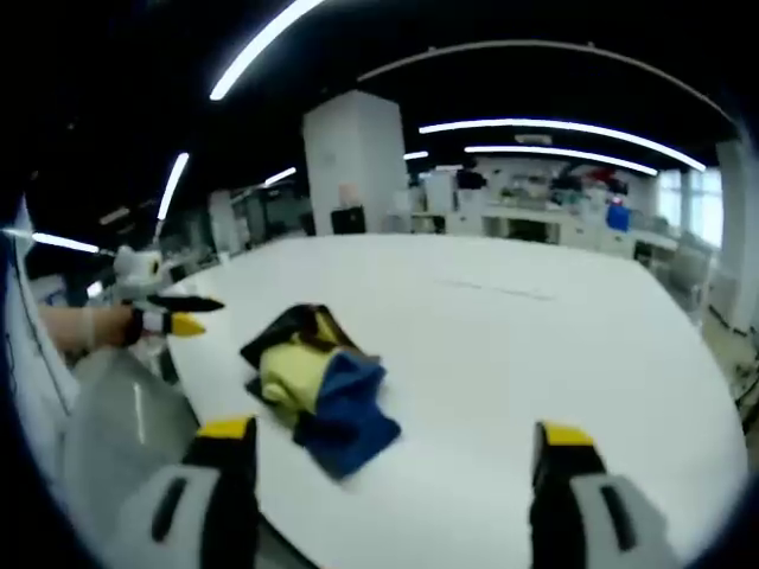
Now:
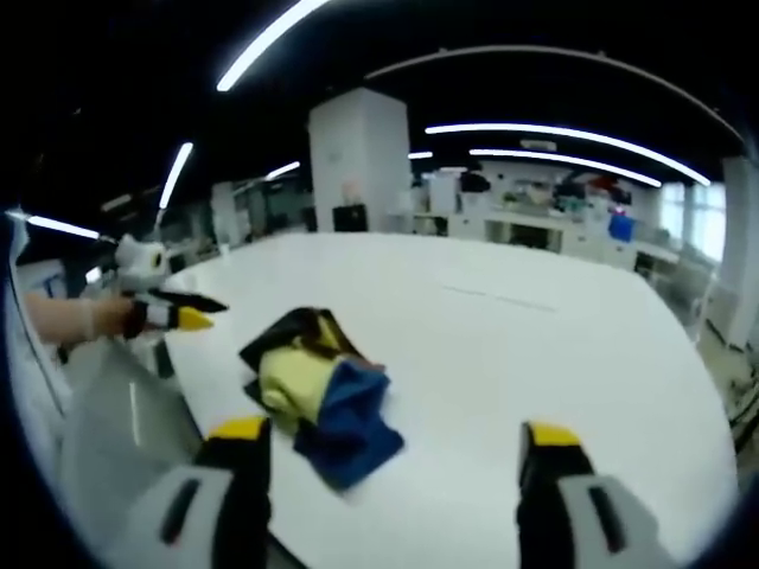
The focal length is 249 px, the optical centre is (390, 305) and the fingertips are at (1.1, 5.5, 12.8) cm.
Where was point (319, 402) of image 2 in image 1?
[316, 393]
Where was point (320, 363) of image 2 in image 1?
[317, 356]
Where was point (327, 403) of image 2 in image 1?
[323, 394]
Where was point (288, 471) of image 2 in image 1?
[286, 461]
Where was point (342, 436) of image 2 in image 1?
[338, 426]
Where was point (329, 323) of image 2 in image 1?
[325, 318]
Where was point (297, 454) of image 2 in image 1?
[295, 445]
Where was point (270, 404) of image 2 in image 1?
[271, 398]
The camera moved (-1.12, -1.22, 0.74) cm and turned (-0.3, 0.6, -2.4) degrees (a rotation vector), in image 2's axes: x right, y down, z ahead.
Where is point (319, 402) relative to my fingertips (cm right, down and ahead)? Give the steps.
In image 1: (316, 393)
Lens distortion: too large to triangulate
Depth: about 22.1 cm
Right of the camera: about -6.9 cm
Down from the camera: about 9.3 cm
From the fingertips = (right, down, depth) - fingertips = (-6.9, 9.3, 22.1) - (1.1, 5.5, 12.8) = (-8.0, 3.8, 9.3) cm
Would closing now pinch that exact spot? no
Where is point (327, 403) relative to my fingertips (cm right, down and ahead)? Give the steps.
In image 1: (323, 394)
Lens distortion: too large to triangulate
Depth: about 21.4 cm
Right of the camera: about -5.9 cm
Down from the camera: about 9.1 cm
From the fingertips = (right, down, depth) - fingertips = (-5.9, 9.1, 21.4) - (1.1, 5.5, 12.8) = (-7.0, 3.6, 8.6) cm
Would closing now pinch that exact spot? no
